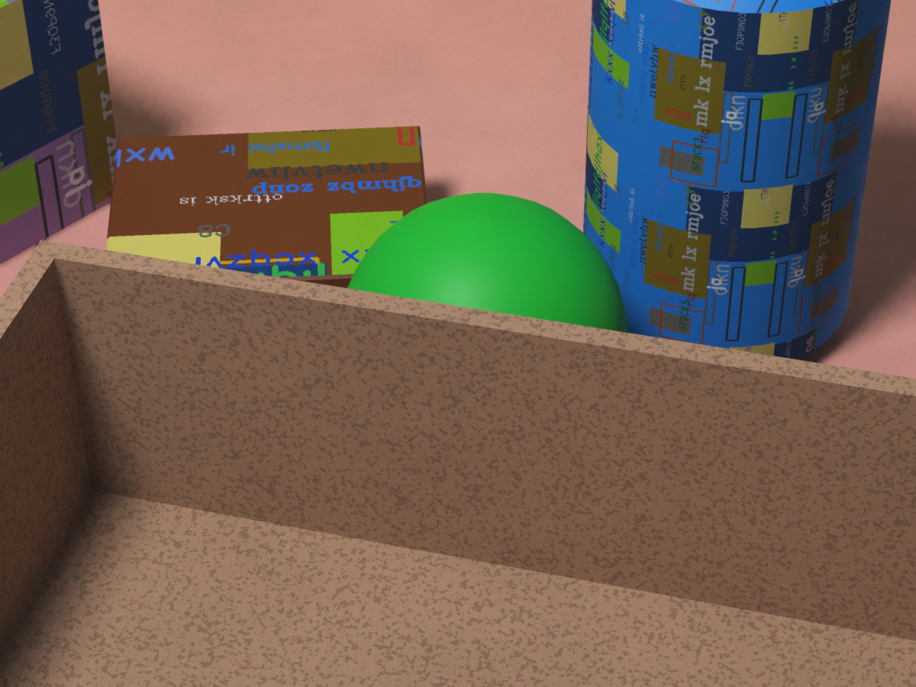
Q: How far does the camera sit from pixel (717, 637)? Tell me briefly.
A: I'd estimate 48.9 centimeters.
Q: How long would a straight line from pixel (814, 513) to pixel (727, 11) be? Tell me briefly.
A: Around 11.6 centimeters.
Q: Of pixel (92, 326) and pixel (493, 61), which is a longer way from the camera? Tell me briefly.
A: Pixel (493, 61).
Q: Compute the norm of the vector from pixel (124, 600) to pixel (576, 381). Tell me briefly.
A: The distance is about 12.1 centimeters.
Q: How far is pixel (493, 61) from pixel (92, 326)? Tell me briefly.
A: Close to 23.4 centimeters.
Q: Pixel (576, 381) — depth? Tell me briefly.
A: It's 46.5 centimeters away.
Q: What's the z-distance of pixel (814, 513) from the camera? Tell me briefly.
A: About 47.1 centimeters.
